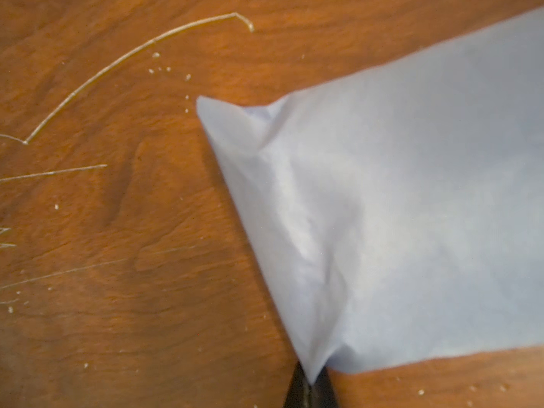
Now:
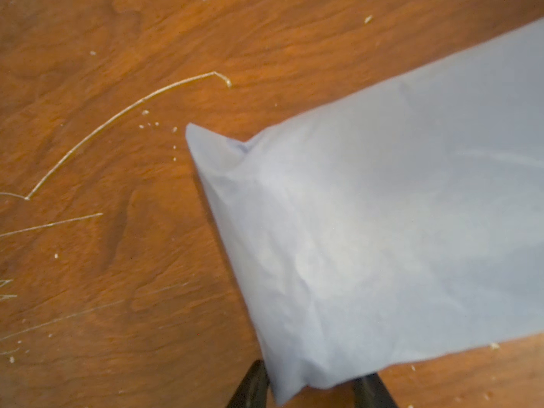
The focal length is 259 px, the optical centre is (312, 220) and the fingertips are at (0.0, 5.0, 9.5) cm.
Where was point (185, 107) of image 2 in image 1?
[201, 52]
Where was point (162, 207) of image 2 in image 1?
[171, 163]
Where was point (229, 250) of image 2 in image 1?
[245, 219]
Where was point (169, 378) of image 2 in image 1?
[172, 342]
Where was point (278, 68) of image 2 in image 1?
[308, 14]
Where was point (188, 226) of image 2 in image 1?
[198, 185]
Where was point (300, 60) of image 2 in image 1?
[335, 5]
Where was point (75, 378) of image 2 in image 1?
[75, 334]
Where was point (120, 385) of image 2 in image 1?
[121, 344]
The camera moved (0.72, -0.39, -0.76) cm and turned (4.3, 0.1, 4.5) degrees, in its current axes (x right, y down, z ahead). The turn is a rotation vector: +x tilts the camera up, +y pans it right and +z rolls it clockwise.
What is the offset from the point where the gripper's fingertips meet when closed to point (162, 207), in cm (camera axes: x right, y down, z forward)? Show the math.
In image 1: (171, 163)
Lens distortion: small, but non-square pixels can throw off triangulation
Depth: about 11.5 cm
Right of the camera = (x - centre x) * depth / focal length = (162 - 312) * 11.5 / 259 = -6.7 cm
Down from the camera = (y - centre y) * depth / focal length = (207 - 220) * 11.5 / 259 = -0.6 cm
Offset = (right, down, depth) - fingertips = (-6.7, -0.6, 11.5) - (0.0, 5.0, 9.5) = (-6.7, -5.6, 2.0) cm
Would the fingertips close on that exact spot? no
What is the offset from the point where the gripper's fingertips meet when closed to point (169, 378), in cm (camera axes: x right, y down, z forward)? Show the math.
In image 1: (172, 342)
Lens distortion: small
Without the rotation = (172, 342) rotated by (-4.3, -0.1, -4.5) degrees = (177, 378)
Shift in x = 177 - 169 = 8 px, too small to triangulate
Depth: about 11.5 cm
Right of the camera: about -6.4 cm
Down from the camera: about 6.6 cm
Offset = (right, down, depth) - fingertips = (-6.4, 6.6, 11.5) - (0.0, 5.0, 9.5) = (-6.4, 1.6, 2.0) cm
Would the fingertips close on that exact spot? no
